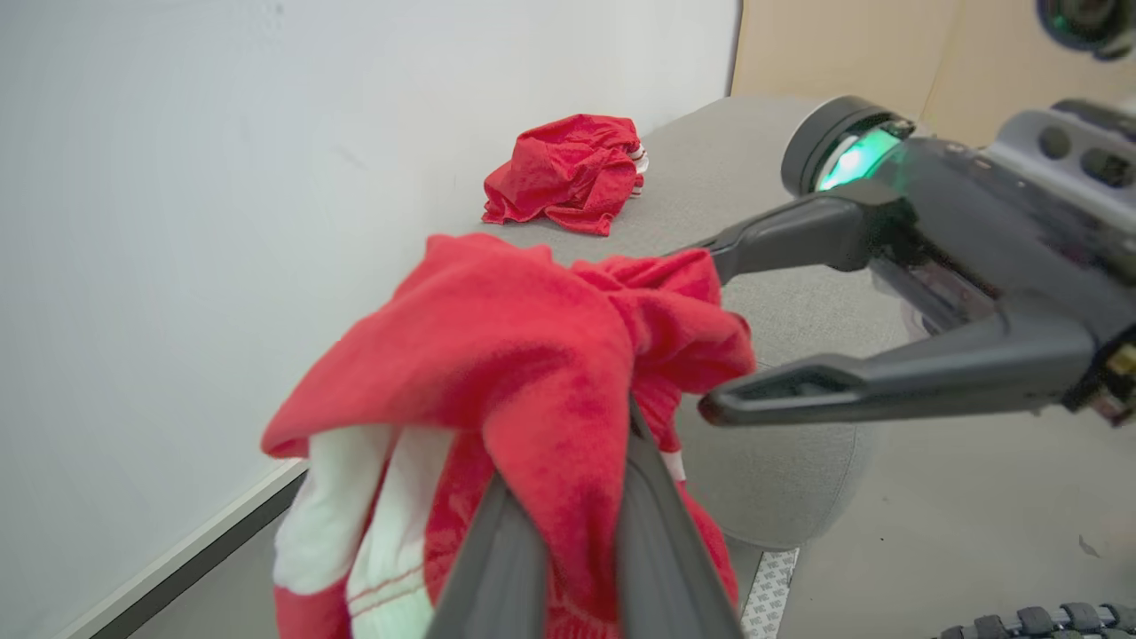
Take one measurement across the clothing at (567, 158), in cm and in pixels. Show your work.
Real span ~ 13.8 cm
Edge pixels: (560, 225), (572, 116)
Span in the image = sqrt((572 - 560)**2 + (225 - 116)**2) = 110 px
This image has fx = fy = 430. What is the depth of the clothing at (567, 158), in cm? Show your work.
Distance from the camera = focal length * real span / span in the image = 430 * 13.8 / 110 = 53.9 cm
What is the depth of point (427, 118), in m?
0.632
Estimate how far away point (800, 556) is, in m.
0.548
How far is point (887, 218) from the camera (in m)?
0.125
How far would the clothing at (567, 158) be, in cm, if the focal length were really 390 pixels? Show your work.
Distance from the camera = focal length * real span / span in the image = 390 * 13.8 / 110 = 48.9 cm
